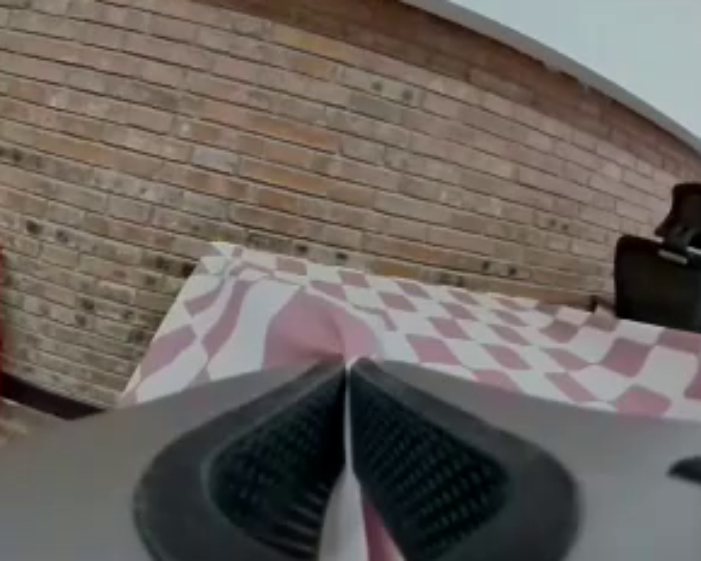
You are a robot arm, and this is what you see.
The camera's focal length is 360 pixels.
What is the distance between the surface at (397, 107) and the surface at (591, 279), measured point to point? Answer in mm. 985 millimetres
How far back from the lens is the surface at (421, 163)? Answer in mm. 959 millimetres
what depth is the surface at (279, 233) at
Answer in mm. 950 millimetres
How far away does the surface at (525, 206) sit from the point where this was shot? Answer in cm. 108.3 centimetres
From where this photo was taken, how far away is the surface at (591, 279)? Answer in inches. 49.7 inches
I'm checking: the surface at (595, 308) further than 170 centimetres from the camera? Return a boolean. false
